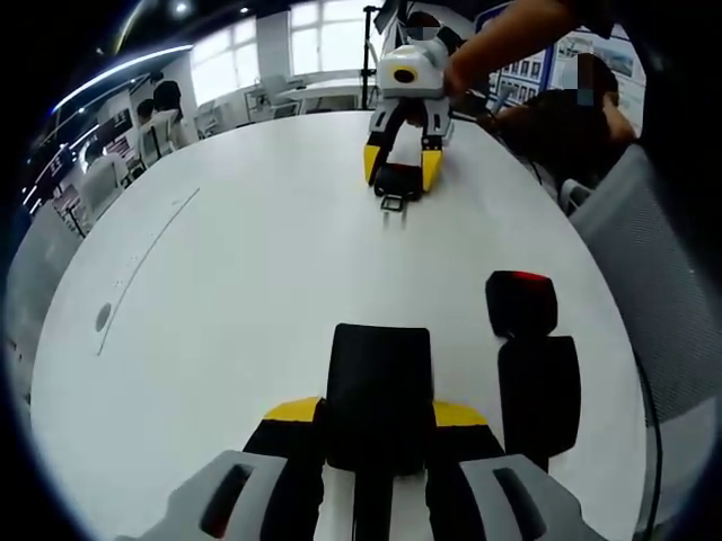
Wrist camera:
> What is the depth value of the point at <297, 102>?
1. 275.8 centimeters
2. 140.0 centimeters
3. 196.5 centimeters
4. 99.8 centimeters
2
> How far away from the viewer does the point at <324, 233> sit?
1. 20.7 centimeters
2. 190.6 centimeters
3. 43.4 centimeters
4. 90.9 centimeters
1
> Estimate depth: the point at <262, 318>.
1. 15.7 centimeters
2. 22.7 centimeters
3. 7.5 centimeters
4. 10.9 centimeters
1
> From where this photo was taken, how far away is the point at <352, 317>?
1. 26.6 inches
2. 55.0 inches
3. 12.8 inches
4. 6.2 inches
4
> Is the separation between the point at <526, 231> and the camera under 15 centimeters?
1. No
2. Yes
1
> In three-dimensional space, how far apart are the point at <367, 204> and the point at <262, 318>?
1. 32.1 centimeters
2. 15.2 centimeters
2
